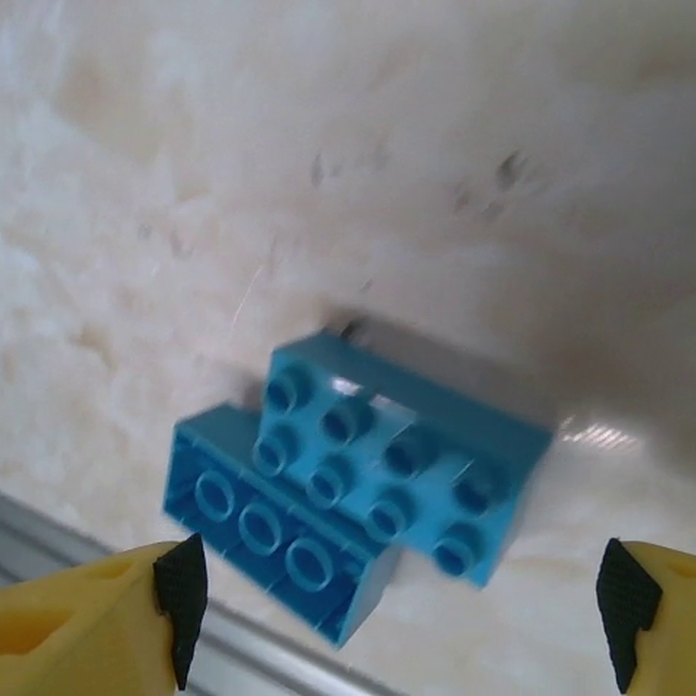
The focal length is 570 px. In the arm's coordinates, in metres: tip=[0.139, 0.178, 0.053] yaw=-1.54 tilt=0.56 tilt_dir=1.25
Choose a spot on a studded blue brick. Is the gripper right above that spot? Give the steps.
Studded blue brick: at (387, 448)
Where the gripper would land: (459, 505)
Error right in the picture ≈ -0.016 m
Error up in the picture ≈ 0.008 m
Picture right, in the arm's axes = (cos(yaw), sin(yaw)) = (cos(-1.54), sin(-1.54)) = (0.031, -1.000)
Picture up, in the arm's axes = (-sin(yaw), cos(yaw)) = (1.000, 0.031)
Move = error right × picture right + error up × picture up = -0.016 × (0.031, -1.000) + 0.008 × (1.000, 0.031) = (0.008, 0.016) m
New position = tip + move = (0.139, 0.178) + (0.008, 0.016) = (0.147, 0.194) m
Distance to move = √(0.008² + 0.016²) = 0.018 m
Lined up (within 0.02 m)? 0.018 < 0.02, so yes
